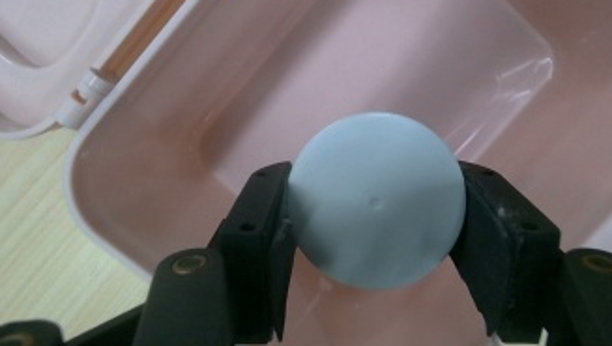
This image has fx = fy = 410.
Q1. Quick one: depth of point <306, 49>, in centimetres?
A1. 25 cm

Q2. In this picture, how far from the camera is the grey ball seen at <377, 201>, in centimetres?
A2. 9 cm

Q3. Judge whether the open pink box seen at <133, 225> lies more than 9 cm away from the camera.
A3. yes

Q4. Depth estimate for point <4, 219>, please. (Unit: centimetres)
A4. 27 cm

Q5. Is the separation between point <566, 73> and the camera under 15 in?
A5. yes

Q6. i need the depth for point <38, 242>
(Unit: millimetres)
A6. 271 mm

